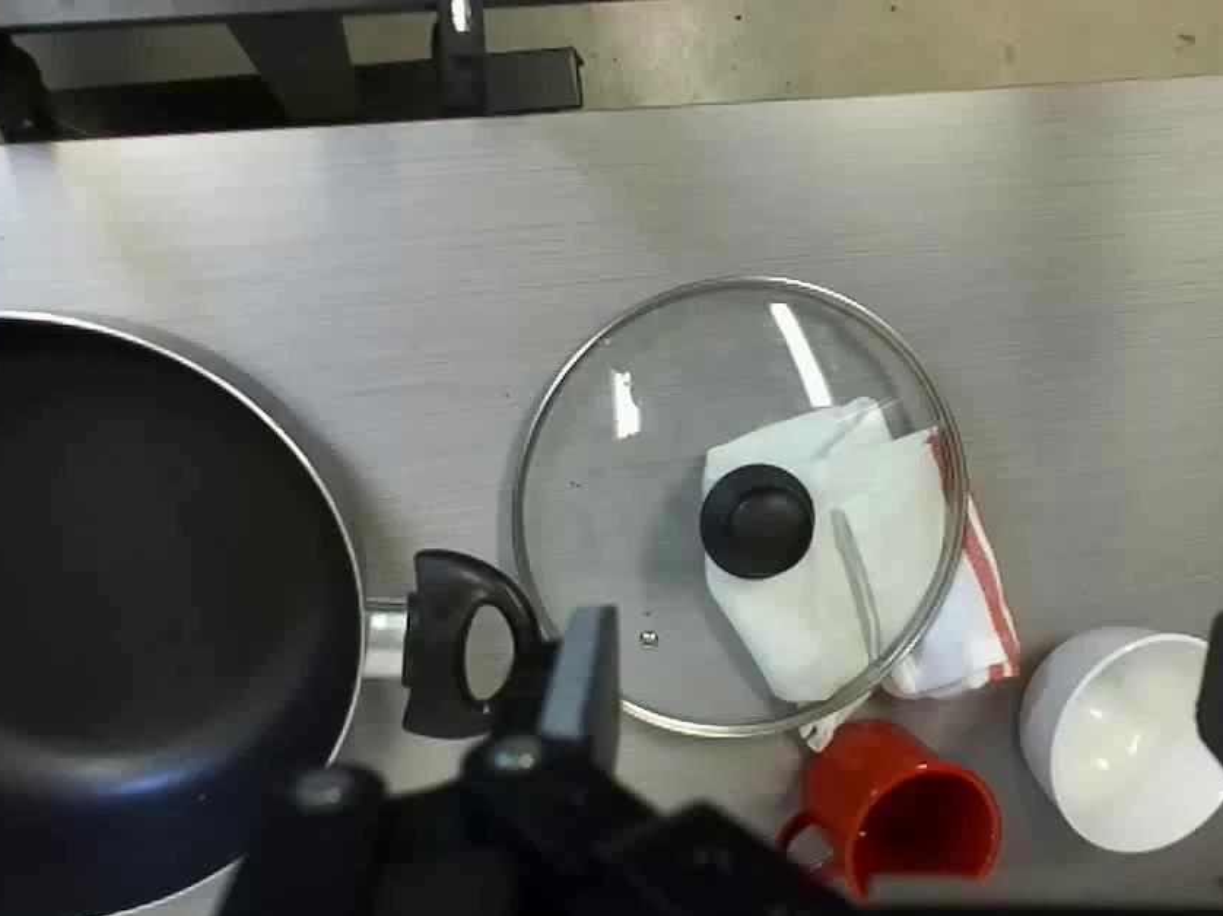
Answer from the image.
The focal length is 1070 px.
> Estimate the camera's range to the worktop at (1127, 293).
Approximately 61.7cm.
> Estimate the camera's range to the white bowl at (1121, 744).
Approximately 64.4cm.
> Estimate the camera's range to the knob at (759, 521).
Approximately 53.4cm.
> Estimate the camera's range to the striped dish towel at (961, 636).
Approximately 60.2cm.
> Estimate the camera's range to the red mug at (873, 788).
Approximately 56.1cm.
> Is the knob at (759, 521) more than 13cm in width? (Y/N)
N
